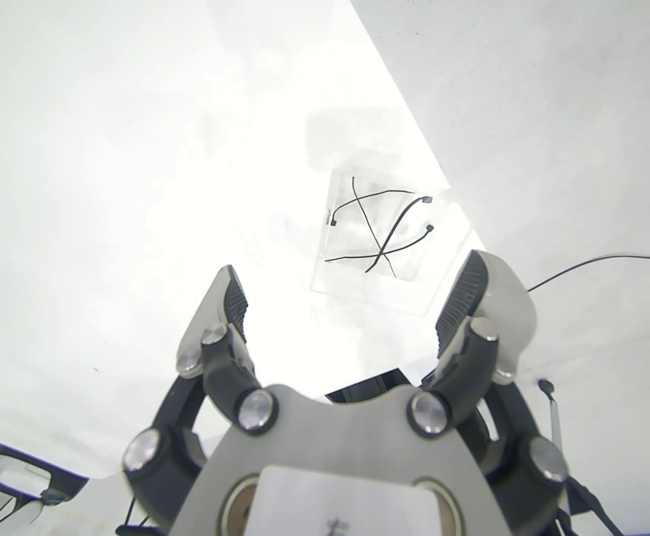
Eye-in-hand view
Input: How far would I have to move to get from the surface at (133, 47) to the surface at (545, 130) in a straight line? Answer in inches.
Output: Close to 41.1 inches.
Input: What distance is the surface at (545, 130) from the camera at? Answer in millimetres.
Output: About 755 millimetres.
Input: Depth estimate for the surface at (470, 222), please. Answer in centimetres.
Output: The camera is 18.2 centimetres from the surface at (470, 222).
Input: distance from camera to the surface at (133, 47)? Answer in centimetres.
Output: Approximately 14.9 centimetres.
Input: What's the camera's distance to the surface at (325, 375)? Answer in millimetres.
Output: About 288 millimetres from the camera.
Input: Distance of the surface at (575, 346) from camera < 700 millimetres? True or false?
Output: false
